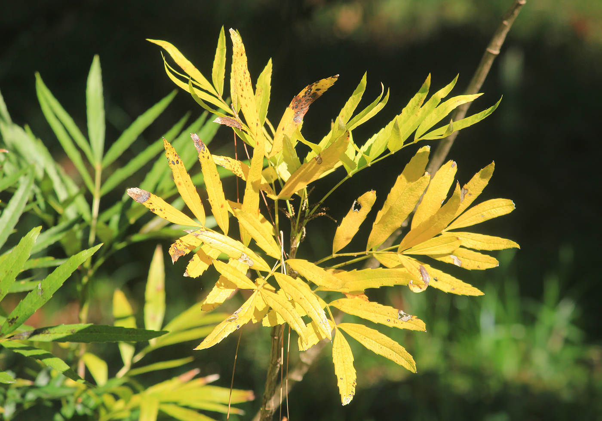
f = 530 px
Prompt: Determine whether the mahonia fortunei plant at x=293, y=178 is narrower than 0.6 m.
A: Yes
B: No
Response: A

Prompt: What's the real length of the green leaf at x=88, y=334, longest dimension?
A: 0.13 m
B: 0.28 m
C: 0.06 m
Response: A

Prompt: What's the end-to-end length of the yellow leaflet at x=212, y=183?
A: 0.37 m
B: 0.17 m
C: 0.08 m
D: 0.80 m
Response: C

